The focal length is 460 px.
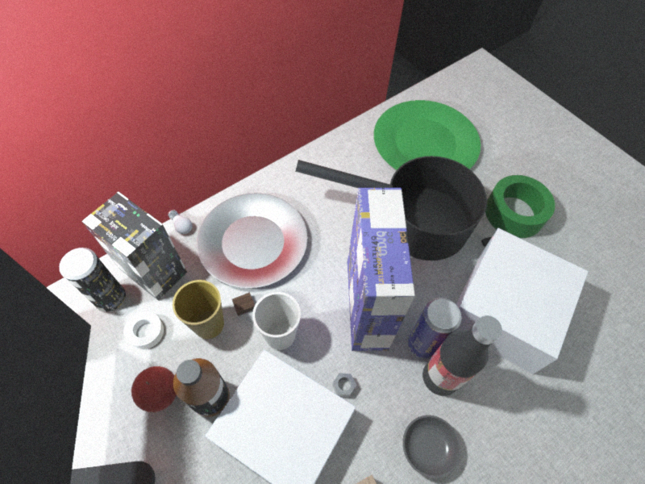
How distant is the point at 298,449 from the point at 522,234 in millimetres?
554

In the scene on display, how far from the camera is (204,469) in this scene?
67.1cm

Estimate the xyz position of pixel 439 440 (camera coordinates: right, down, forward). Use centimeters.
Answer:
(17.5, 29.6, 69.5)

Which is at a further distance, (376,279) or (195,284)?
(195,284)

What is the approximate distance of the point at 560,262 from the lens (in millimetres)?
756

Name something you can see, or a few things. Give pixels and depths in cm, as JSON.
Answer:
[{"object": "can", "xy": [93, 279], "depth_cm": 69.3}, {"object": "plate", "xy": [426, 134], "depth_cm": 100.2}]

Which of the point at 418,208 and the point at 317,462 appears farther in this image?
the point at 418,208

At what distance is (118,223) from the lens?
0.688 metres

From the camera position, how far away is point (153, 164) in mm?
1162

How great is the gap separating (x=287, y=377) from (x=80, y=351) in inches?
11.45

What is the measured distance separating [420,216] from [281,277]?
0.295 m

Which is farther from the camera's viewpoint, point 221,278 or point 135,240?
point 221,278

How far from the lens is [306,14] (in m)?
1.121

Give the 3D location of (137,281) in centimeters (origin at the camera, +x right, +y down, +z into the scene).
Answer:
(-31.1, 6.6, 78.3)

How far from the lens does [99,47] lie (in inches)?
34.16

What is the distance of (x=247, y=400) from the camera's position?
2.194 ft

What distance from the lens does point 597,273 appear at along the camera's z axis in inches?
33.34

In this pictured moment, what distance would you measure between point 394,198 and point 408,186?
0.284 meters
